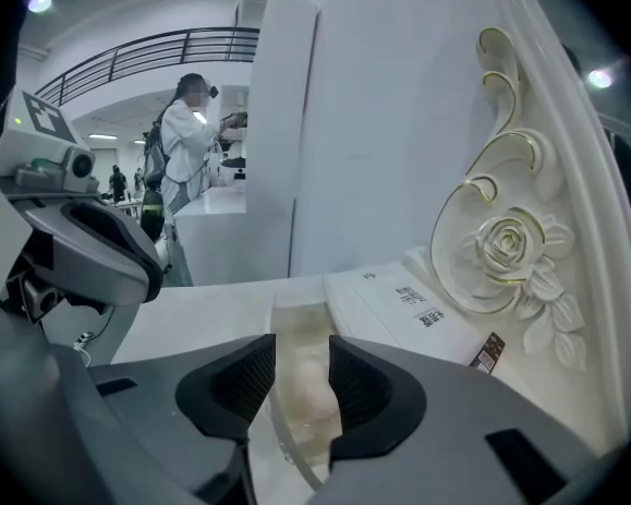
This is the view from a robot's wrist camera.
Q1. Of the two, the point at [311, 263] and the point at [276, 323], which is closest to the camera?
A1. The point at [276, 323].

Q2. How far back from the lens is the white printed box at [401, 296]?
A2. 171 mm.

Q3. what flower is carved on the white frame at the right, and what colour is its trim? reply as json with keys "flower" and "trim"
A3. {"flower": "rose", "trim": "gold"}

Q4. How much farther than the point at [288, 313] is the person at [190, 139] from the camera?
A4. 736 mm.

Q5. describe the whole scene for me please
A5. a grey gripper with black ridged fingertips reaches over a white surface, next to a white package with printed labels and a decorative white frame with gold trim. behind it is a bright white room with a curved balcony railing, where someone in a white top and a backpack stands at a counter.

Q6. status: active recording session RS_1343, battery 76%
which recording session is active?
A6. the active recording session is RS_1343.

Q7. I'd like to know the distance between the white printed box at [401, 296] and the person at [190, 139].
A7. 1571 mm.

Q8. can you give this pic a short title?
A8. gripper beside an ornate mirror frame

